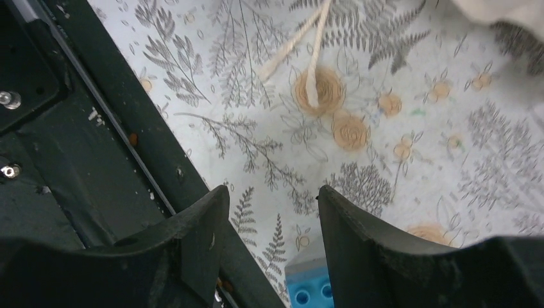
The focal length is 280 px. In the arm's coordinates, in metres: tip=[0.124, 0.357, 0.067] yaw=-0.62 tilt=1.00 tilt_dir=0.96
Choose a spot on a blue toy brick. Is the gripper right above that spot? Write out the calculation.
Blue toy brick: pixel (308, 283)
Going straight down, the gripper lands at: (275, 191)
Offset right in the picture: about 0.020 m
Offset up in the picture: about -0.056 m
Picture right, in the arm's axes = (cos(yaw), sin(yaw)) = (cos(-0.62), sin(-0.62)) = (0.814, -0.581)
Picture up, in the arm's axes = (-sin(yaw), cos(yaw)) = (0.581, 0.814)
Move = offset right * picture right + offset up * picture up = 0.020 * (0.814, -0.581) + (-0.056) * (0.581, 0.814) = (-0.016, -0.057) m
Goal = tip + move = (0.124, 0.357) + (-0.016, -0.057) = (0.108, 0.300) m
Length of the move = sqrt((-0.016)^2 + (-0.057)^2) = 0.059 m
Lined up (within 0.02 m)? 0.059 >= 0.02, so no
